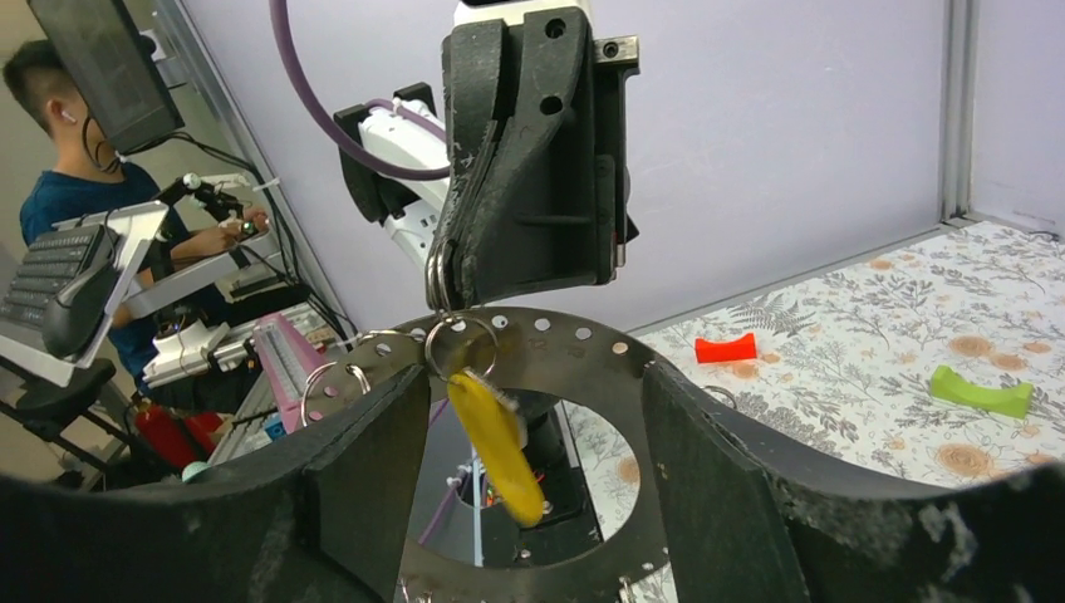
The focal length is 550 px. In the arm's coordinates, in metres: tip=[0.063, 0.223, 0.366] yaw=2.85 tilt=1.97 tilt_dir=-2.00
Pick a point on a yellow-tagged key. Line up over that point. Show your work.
Yellow-tagged key: pixel (496, 446)
Going straight down, the gripper lands at: (534, 374)
Gap right in the picture ≈ -0.014 m
Gap up in the picture ≈ -0.013 m
Picture right, in the arm's axes = (cos(yaw), sin(yaw)) = (cos(2.85), sin(2.85)) = (-0.958, 0.287)
Picture up, in the arm's axes = (-sin(yaw), cos(yaw)) = (-0.287, -0.958)
Move = gap right × picture right + gap up × picture up = -0.014 × (-0.958, 0.287) + (-0.013) × (-0.287, -0.958) = (0.017, 0.008) m
New position = tip + move = (0.063, 0.223) + (0.017, 0.008) = (0.080, 0.231) m
Distance to move = √(0.017² + 0.008²) = 0.019 m
Lined up already (within 0.02 m)? 0.019 < 0.02, so yes
